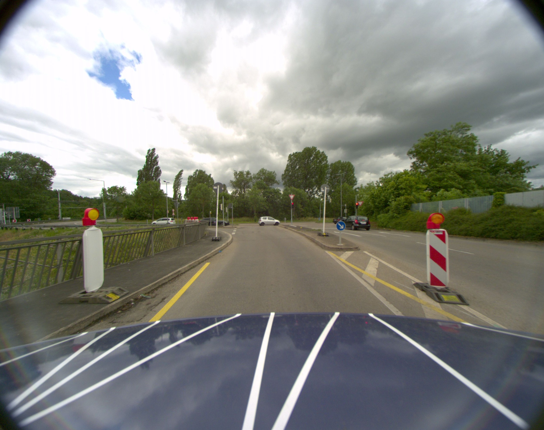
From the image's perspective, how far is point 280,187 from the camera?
6010 centimetres

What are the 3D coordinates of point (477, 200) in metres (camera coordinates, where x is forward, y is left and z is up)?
(21.27, -22.73, 1.85)

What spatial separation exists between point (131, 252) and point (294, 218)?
1859 inches

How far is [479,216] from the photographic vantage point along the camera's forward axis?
11.2 meters

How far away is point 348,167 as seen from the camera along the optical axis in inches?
3044

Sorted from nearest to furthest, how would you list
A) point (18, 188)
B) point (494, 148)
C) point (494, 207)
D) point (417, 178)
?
point (494, 207), point (417, 178), point (494, 148), point (18, 188)

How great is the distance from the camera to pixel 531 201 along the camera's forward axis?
995 cm

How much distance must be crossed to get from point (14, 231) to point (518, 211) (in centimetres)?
5032

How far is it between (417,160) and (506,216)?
2366 cm

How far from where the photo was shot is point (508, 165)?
1041 inches

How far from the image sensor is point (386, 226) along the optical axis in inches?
774

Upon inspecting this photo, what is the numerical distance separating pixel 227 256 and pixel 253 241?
14.1 ft

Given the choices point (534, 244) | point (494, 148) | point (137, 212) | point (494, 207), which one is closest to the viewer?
point (534, 244)

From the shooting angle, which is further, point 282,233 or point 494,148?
point 494,148

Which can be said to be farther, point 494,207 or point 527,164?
point 527,164

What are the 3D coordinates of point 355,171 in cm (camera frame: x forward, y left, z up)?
(7693, -3320, 1834)

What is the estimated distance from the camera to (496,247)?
26.2 ft

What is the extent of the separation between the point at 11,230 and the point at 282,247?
40.8 m

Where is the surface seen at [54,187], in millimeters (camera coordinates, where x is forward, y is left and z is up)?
(77046, 88100, 12026)

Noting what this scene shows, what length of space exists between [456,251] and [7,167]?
364 feet

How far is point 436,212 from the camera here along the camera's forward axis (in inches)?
615

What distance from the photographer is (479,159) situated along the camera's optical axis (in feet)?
77.0

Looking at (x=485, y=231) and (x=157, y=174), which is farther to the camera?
(x=157, y=174)
